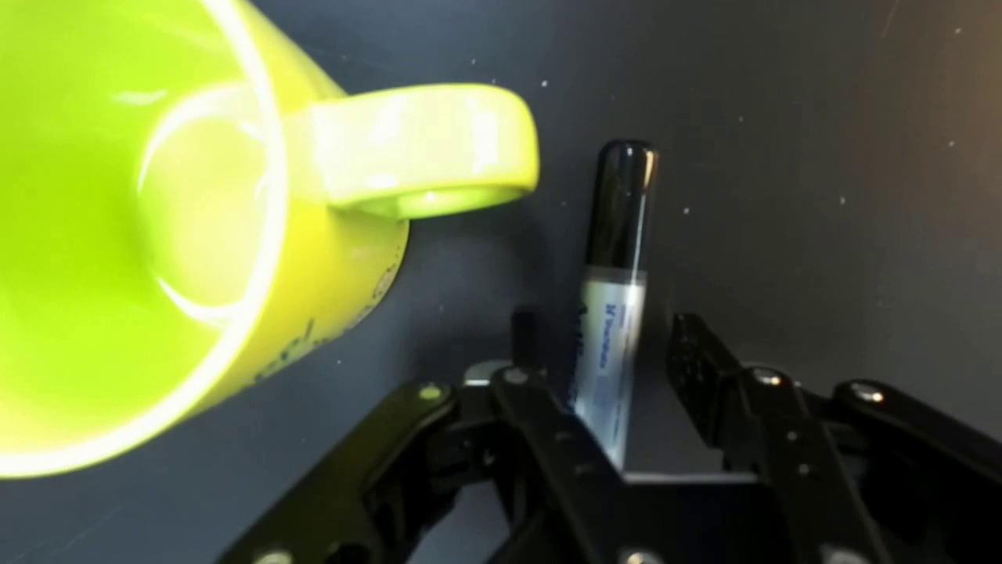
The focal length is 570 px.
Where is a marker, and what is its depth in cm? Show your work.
Location: (614, 287)
Endpoints: (582, 299), (642, 306)
Apparent size = √((642 - 582)² + (306 - 299)²) = 60 px
True size ≈ 1.7 cm
Distance = focal length × true size / apparent size = 570 × 1.7 / 60 = 16.1 cm
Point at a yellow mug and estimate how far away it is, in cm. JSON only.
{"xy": [217, 186], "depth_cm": 16.4}
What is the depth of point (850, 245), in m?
0.17
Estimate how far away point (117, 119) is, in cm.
14.8
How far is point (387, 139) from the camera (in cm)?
9.1
